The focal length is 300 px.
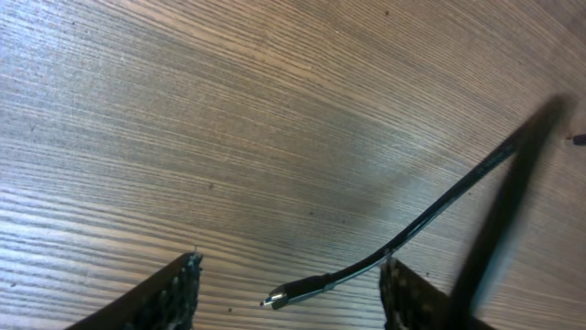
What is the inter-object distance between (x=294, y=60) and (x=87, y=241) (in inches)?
7.46

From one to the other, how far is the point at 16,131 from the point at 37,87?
0.029 m

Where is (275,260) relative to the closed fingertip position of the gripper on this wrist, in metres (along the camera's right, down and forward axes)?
(-0.015, 0.046, 0.153)

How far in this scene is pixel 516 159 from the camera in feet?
1.024

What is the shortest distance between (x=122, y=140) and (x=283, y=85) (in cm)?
11.4

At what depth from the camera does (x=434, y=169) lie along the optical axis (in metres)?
0.279

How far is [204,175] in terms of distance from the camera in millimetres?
213

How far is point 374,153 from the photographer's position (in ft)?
0.833

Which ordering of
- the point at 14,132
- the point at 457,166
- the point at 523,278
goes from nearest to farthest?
the point at 14,132
the point at 457,166
the point at 523,278

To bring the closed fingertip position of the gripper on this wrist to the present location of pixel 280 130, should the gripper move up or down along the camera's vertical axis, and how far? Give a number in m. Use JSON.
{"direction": "up", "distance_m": 0.060}

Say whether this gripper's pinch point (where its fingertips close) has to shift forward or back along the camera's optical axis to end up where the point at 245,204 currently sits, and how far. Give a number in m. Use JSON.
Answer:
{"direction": "forward", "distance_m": 0.133}

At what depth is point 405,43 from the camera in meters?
0.239

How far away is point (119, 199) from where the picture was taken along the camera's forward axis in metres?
0.199

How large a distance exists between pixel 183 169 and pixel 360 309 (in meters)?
0.216

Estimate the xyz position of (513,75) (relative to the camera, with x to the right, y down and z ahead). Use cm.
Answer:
(21.1, -8.7, 28.3)

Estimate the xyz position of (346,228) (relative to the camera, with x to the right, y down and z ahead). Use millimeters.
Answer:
(47, 56, 263)

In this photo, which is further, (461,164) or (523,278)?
(523,278)

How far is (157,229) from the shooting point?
212 millimetres

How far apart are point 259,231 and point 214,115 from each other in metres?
0.097

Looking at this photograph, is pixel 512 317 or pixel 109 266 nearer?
pixel 109 266

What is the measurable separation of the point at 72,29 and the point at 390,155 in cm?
24.1

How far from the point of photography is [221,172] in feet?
0.710

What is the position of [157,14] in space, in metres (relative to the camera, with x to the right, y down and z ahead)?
(-0.084, -0.093, 0.181)

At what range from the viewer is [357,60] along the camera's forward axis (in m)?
0.229

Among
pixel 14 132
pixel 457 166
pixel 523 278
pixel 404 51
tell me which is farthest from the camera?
pixel 523 278

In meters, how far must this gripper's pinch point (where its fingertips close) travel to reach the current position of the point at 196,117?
0.142

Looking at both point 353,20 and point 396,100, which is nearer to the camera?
point 353,20
